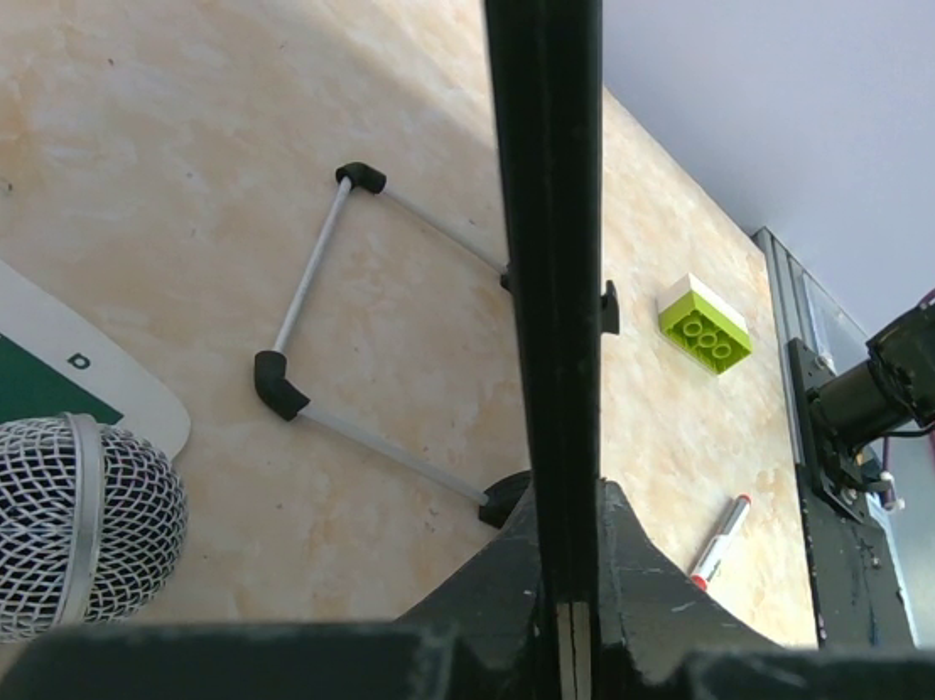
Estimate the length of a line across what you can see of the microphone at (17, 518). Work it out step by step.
Actual size ~ 4.5 cm
Edge pixels: (17, 420), (17, 640)
Size in pixels = 640 - 420 = 220 px
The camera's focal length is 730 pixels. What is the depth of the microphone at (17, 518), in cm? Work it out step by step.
Depth = focal length * actual size / size in pixels = 730 * 4.5 / 220 = 14.9 cm
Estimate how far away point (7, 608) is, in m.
0.14
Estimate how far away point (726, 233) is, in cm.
74.9
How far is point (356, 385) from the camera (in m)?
0.28
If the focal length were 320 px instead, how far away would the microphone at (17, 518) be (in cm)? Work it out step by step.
Depth = focal length * actual size / size in pixels = 320 * 4.5 / 220 = 6.5 cm
